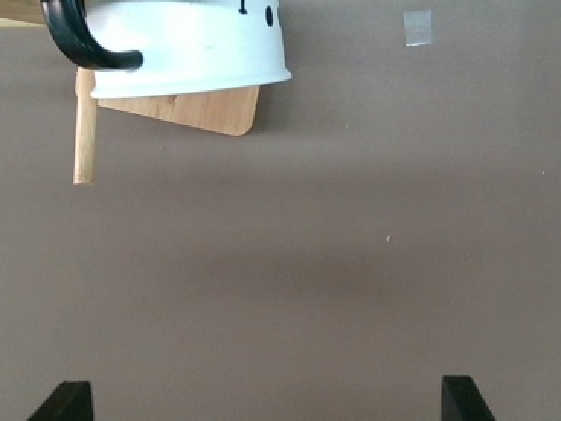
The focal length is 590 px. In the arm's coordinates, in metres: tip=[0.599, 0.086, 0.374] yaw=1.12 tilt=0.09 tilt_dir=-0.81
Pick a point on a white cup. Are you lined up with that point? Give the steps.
White cup: at (206, 32)
Spot straight below the gripper: (311, 163)
Error right in the picture: about -0.033 m
Error up in the picture: about 0.103 m
Picture right, in the arm's axes = (cos(yaw), sin(yaw)) = (cos(1.12), sin(1.12)) = (0.436, 0.900)
Picture up, in the arm's axes = (-sin(yaw), cos(yaw)) = (-0.900, 0.436)
Move = error right * picture right + error up * picture up = -0.033 * (0.436, 0.900) + 0.103 * (-0.900, 0.436) = (-0.107, 0.015) m
Goal = tip + move = (0.599, 0.086) + (-0.107, 0.015) = (0.492, 0.101) m
Length of the move = sqrt((-0.107)^2 + 0.015^2) = 0.108 m
Lined up (within 0.02 m)? 0.108 >= 0.02, so no
